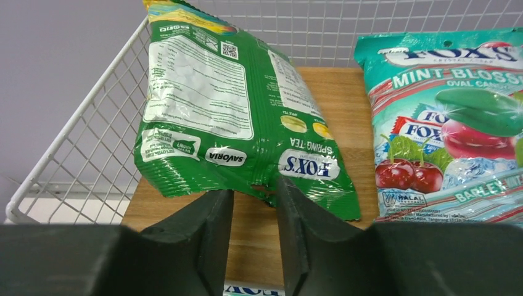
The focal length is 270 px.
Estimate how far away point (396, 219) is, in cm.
14.2
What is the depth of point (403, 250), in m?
0.03
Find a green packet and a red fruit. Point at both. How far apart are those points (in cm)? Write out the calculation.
Green packet: at (233, 132), depth ≈ 13.0 cm
Red fruit: at (395, 174), depth ≈ 15.3 cm
Offset in the image plane ≈ 9.3 cm
Depth offset = 15.3 - 13.0 = 2.3 cm
Distance = √(offset in the image plane² + depth offset²) = √(9.3² + 2.3²) = 9.6 cm
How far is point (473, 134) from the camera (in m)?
0.15
